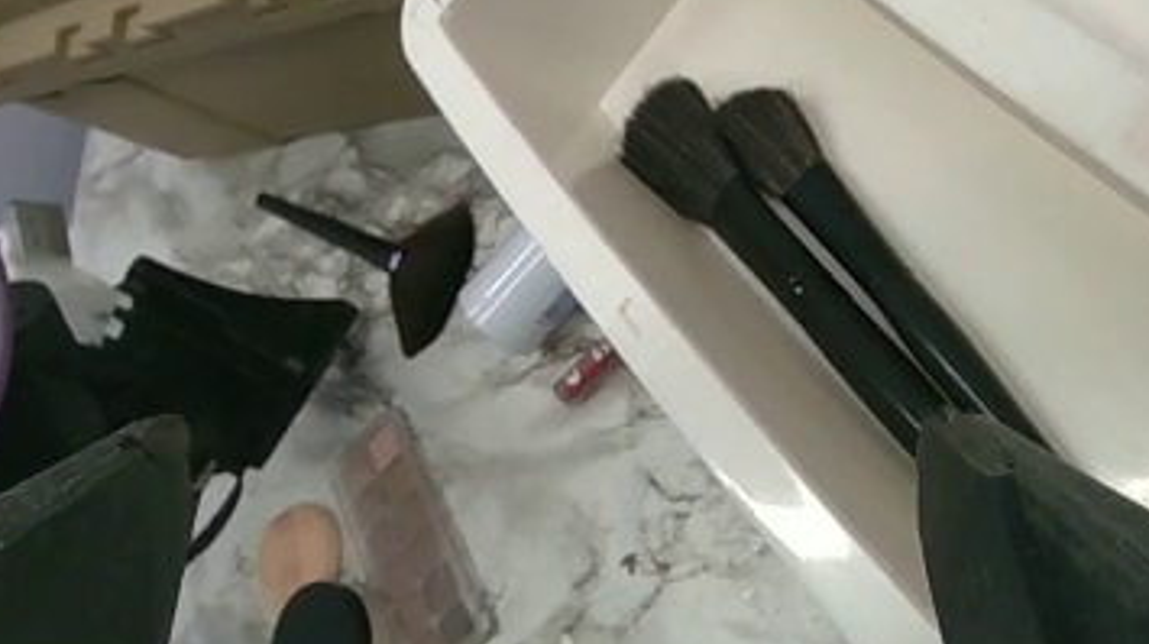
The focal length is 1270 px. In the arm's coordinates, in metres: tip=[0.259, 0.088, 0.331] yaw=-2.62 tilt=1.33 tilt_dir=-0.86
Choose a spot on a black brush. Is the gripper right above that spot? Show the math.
Black brush: pixel (674, 150)
Where the gripper would land: (868, 544)
Offset right in the image: about -0.075 m
Offset up in the image: about 0.122 m
Image right, in the arm's axes = (cos(yaw), sin(yaw)) = (cos(-2.62), sin(-2.62)) = (-0.867, -0.498)
Image up, in the arm's axes = (-sin(yaw), cos(yaw)) = (0.498, -0.867)
Move = offset right * image right + offset up * image up = -0.075 * (-0.867, -0.498) + 0.122 * (0.498, -0.867) = (0.126, -0.068) m
Goal = tip + move = (0.259, 0.088) + (0.126, -0.068) = (0.385, 0.020) m
Length of the move = sqrt(0.126^2 + (-0.068)^2) = 0.143 m
Lined up (within 0.02 m)? 0.143 >= 0.02, so no
